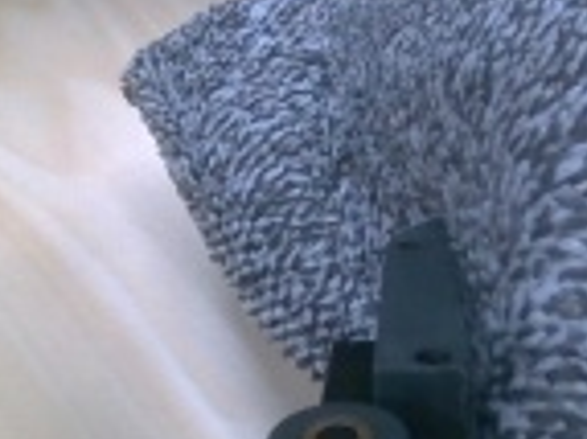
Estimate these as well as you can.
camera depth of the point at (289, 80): 13 cm.
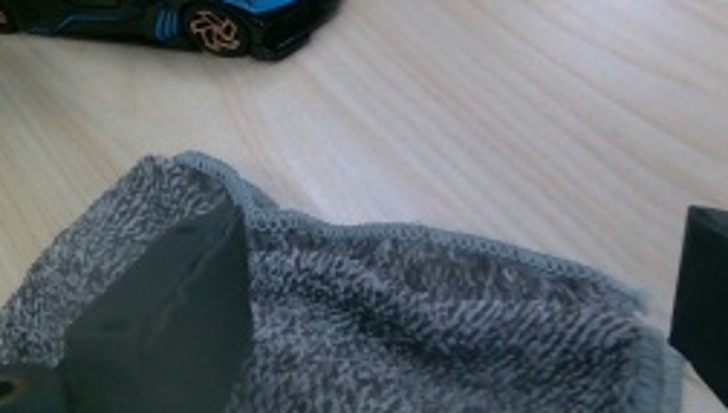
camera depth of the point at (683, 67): 19 cm.
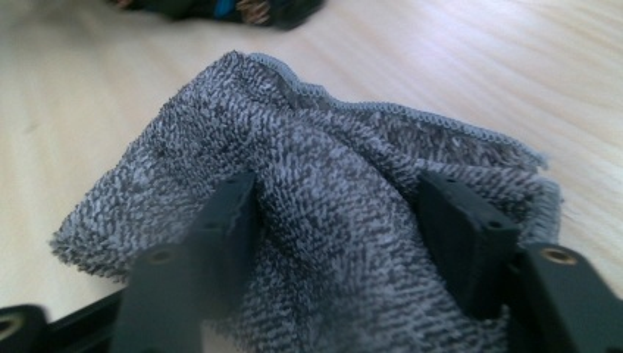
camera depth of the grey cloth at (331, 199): 8 cm.
